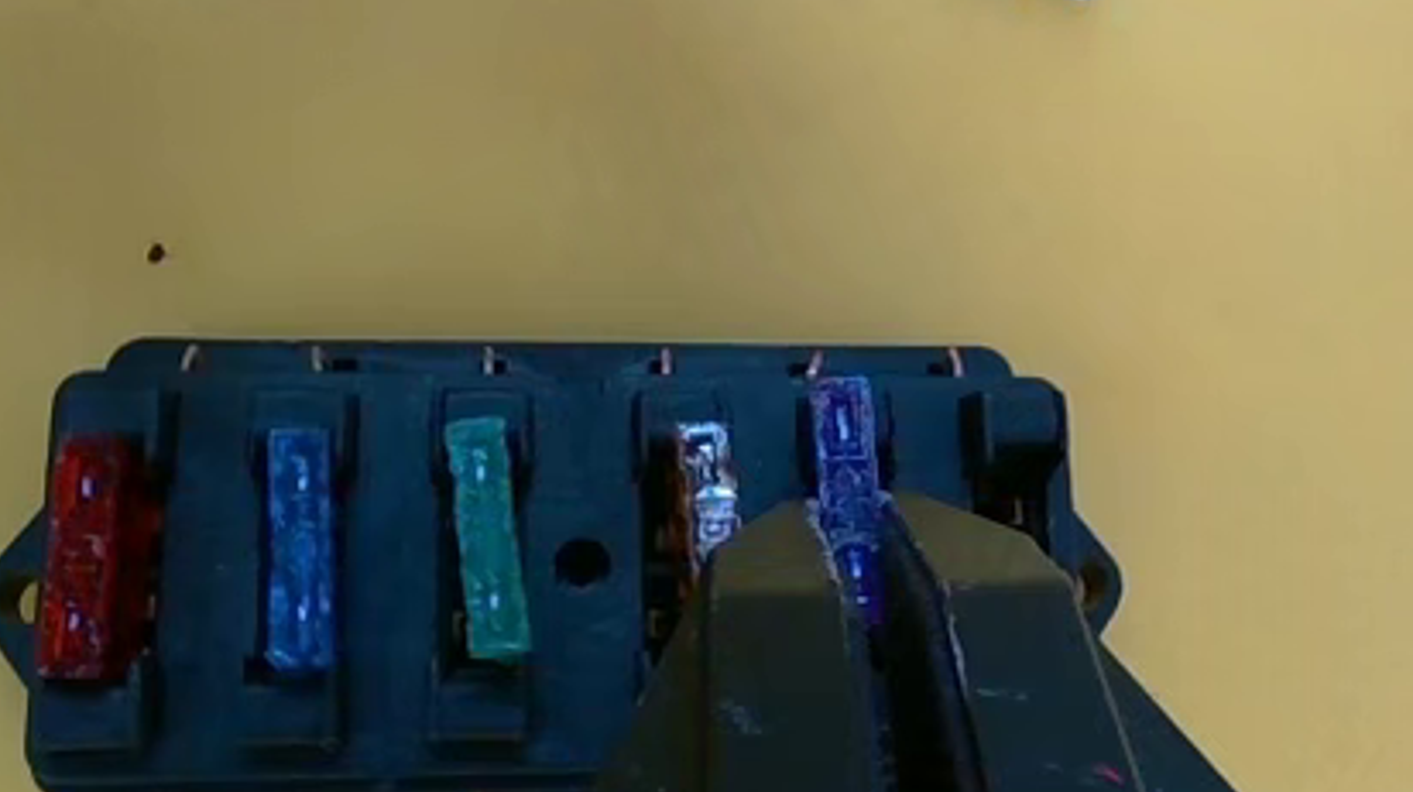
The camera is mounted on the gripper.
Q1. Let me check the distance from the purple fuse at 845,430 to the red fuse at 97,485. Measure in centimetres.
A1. About 6.1 centimetres

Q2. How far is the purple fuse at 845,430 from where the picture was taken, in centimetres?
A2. About 11.9 centimetres

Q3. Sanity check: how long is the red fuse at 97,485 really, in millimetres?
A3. About 19 millimetres

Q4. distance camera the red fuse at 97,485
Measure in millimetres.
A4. About 103 millimetres

